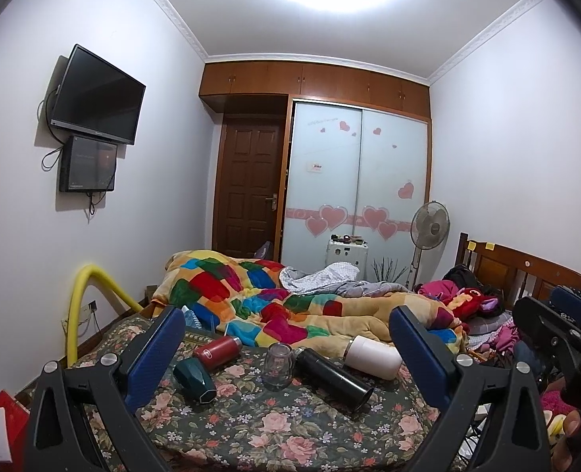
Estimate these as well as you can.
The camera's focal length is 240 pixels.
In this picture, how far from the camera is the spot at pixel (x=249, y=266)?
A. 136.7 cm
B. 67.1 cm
A
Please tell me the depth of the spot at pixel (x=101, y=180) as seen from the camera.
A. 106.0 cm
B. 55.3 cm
A
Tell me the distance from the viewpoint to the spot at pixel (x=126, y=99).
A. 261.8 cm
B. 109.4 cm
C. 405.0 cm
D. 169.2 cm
B
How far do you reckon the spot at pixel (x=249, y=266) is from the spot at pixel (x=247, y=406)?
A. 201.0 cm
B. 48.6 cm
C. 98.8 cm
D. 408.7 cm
C
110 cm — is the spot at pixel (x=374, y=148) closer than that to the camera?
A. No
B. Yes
A
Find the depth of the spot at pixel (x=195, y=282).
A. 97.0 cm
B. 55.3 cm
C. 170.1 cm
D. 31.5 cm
A
